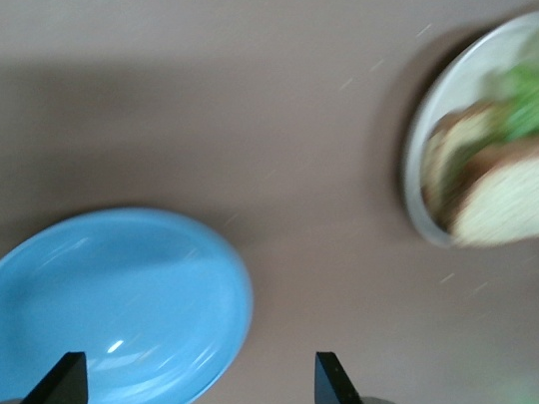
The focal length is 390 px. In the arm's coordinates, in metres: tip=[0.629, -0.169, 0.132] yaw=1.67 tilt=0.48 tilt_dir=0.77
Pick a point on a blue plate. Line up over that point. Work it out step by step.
Blue plate: at (103, 309)
Spot straight below the gripper: (155, 224)
Gap right in the picture: about -0.047 m
Gap up in the picture: about -0.066 m
Picture right, in the arm's axes = (cos(yaw), sin(yaw)) = (cos(1.67), sin(1.67)) = (-0.099, 0.995)
Picture up, in the arm's axes = (-sin(yaw), cos(yaw)) = (-0.995, -0.099)
Move = gap right * picture right + gap up * picture up = -0.047 * (-0.099, 0.995) + (-0.066) * (-0.995, -0.099) = (0.070, -0.040) m
New position = tip + move = (0.629, -0.169) + (0.070, -0.040) = (0.699, -0.209) m
Length of the move = sqrt(0.070^2 + (-0.040)^2) = 0.081 m
Lined up already (within 0.02 m)? 0.081 >= 0.02, so no
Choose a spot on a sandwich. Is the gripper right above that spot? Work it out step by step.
Sandwich: at (492, 190)
Spot straight below the gripper: (155, 224)
Gap right in the picture: about 0.298 m
Gap up in the picture: about -0.009 m (measured in the arm's xy plane; from this camera angle, the point appears above the landing spot)
Picture right, in the arm's axes = (cos(yaw), sin(yaw)) = (cos(1.67), sin(1.67)) = (-0.099, 0.995)
Picture up, in the arm's axes = (-sin(yaw), cos(yaw)) = (-0.995, -0.099)
Move = gap right * picture right + gap up * picture up = 0.298 * (-0.099, 0.995) + (-0.009) * (-0.995, -0.099) = (-0.021, 0.297) m
New position = tip + move = (0.629, -0.169) + (-0.021, 0.297) = (0.608, 0.128) m
Length of the move = sqrt((-0.021)^2 + 0.297^2) = 0.298 m
Lined up (within 0.02 m)? 0.298 >= 0.02, so no
